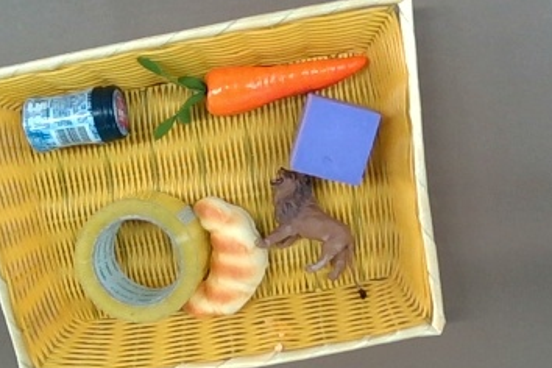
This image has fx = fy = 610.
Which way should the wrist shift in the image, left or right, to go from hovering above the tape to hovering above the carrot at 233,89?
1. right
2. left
1
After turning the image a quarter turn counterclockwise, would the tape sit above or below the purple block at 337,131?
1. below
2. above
1
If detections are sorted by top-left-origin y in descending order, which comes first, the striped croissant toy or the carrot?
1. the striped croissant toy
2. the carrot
1
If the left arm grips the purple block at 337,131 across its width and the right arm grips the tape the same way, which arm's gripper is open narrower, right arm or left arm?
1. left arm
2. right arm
1
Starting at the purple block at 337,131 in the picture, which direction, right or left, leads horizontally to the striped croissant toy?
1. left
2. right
1
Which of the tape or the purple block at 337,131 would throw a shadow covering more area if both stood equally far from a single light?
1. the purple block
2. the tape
2
